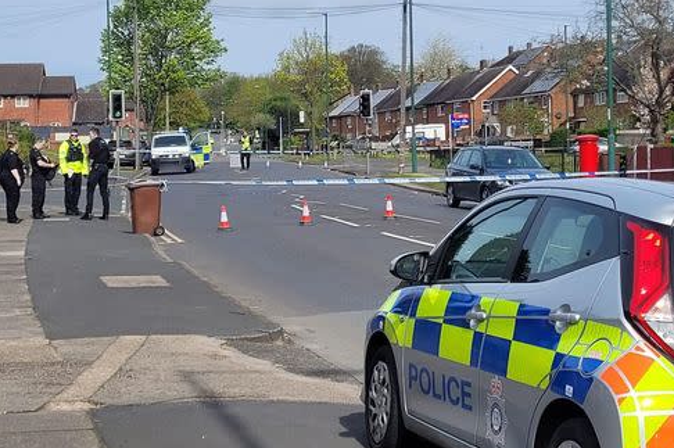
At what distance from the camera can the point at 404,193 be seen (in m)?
42.7

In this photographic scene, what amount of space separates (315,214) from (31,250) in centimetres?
1121

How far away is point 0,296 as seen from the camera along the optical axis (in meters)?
14.8

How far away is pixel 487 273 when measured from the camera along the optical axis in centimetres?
661

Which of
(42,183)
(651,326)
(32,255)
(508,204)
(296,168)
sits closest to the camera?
(651,326)

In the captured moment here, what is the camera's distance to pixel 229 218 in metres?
29.4

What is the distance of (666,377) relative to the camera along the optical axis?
4.98 meters

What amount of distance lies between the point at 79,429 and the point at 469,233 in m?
2.89

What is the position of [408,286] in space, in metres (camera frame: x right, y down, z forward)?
(0.41, 0.36, 7.52)

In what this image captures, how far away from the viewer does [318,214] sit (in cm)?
3072

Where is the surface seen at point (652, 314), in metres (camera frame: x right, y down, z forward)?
(1.24, 0.35, 5.09)

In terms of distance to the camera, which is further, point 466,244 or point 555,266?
point 466,244

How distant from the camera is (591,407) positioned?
5.17 meters

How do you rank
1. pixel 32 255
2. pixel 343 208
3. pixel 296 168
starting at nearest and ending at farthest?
pixel 32 255
pixel 343 208
pixel 296 168

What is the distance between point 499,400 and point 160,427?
3.01 metres

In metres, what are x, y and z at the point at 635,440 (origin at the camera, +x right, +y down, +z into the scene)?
(1.14, 0.83, 4.95)

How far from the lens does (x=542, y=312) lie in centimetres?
572

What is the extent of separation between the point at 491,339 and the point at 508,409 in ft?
1.25

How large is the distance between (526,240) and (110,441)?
307cm

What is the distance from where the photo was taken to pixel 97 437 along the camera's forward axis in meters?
8.02

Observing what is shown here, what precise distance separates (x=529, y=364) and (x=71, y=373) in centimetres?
526

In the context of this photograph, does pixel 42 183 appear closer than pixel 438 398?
No

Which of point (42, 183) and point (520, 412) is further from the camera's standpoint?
point (42, 183)
